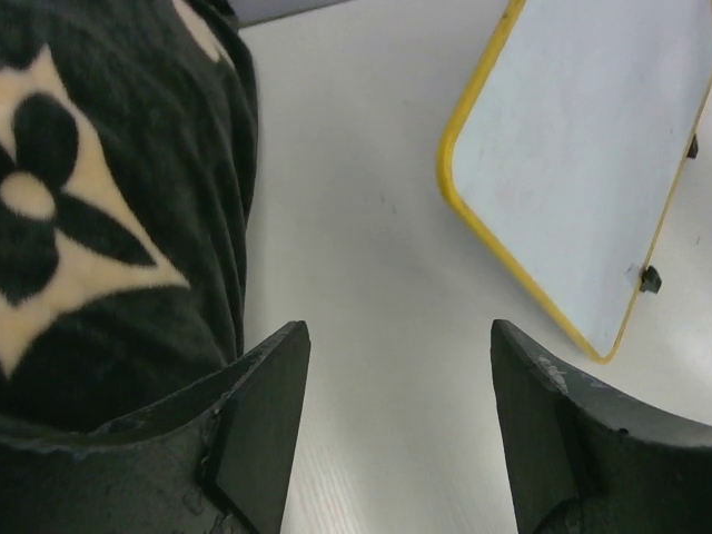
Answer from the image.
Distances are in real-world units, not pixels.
Euclidean pixel (194, 37)–pixel (621, 197): 34 centimeters
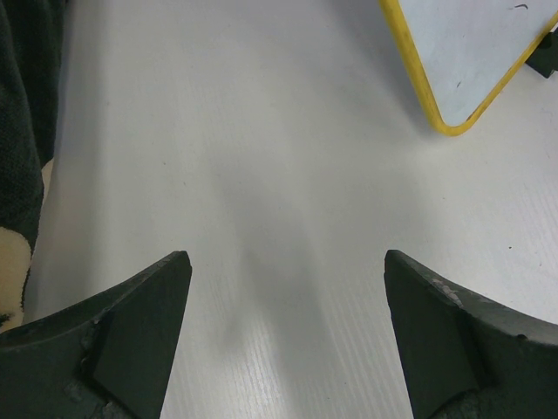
Euclidean pixel (374, 291)–pixel (344, 197): 6 centimeters
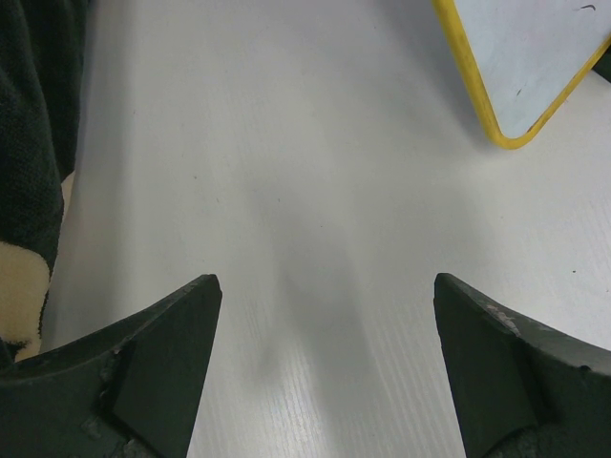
Euclidean pixel (213, 110)–pixel (492, 20): 16 centimeters
